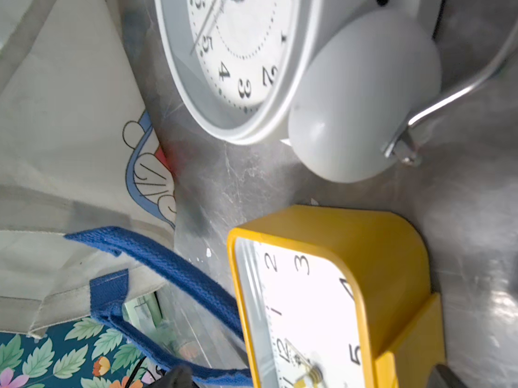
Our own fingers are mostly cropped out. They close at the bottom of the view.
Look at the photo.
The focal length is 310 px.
The distance separating the clock from the fingertips is five centimetres.
